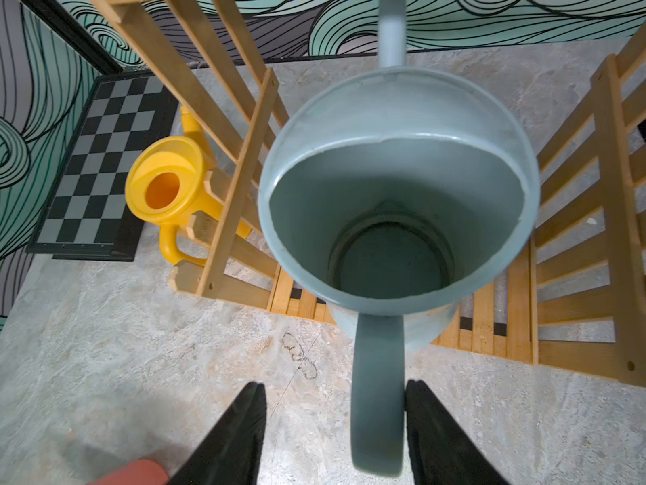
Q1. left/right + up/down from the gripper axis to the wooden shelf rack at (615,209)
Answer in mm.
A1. Right by 185 millimeters; up by 25 millimeters

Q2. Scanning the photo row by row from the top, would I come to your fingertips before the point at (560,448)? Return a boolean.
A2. True

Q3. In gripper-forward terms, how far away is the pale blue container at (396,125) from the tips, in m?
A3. About 0.052 meters

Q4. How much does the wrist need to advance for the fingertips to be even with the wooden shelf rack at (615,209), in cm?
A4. About 10.6 centimeters

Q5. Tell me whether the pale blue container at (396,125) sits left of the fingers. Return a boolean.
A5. False

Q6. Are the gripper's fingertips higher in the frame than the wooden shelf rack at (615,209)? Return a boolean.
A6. False

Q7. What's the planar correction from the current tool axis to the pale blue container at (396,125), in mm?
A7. Right by 25 millimeters; up by 77 millimeters

